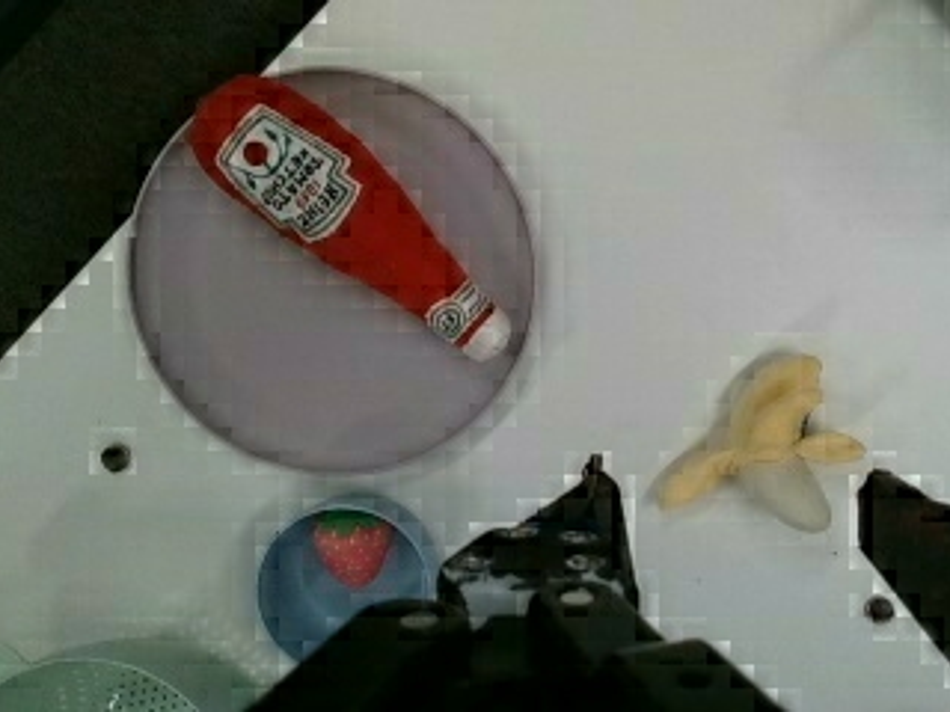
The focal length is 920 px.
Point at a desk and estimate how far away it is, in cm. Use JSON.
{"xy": [755, 191], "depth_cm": 59.7}
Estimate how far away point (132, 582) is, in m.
0.599
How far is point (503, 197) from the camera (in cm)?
59.5
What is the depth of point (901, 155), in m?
0.600
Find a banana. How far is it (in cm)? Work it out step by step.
Position in the image: (761, 446)
Edges: (730, 424), (829, 509)
Apparent size = √((829 - 730)² + (509 - 424)²) = 130 px
Physical size ≈ 8.4 cm
Distance = focal length × physical size / apparent size = 920 × 8.4 / 130 = 59.4 cm
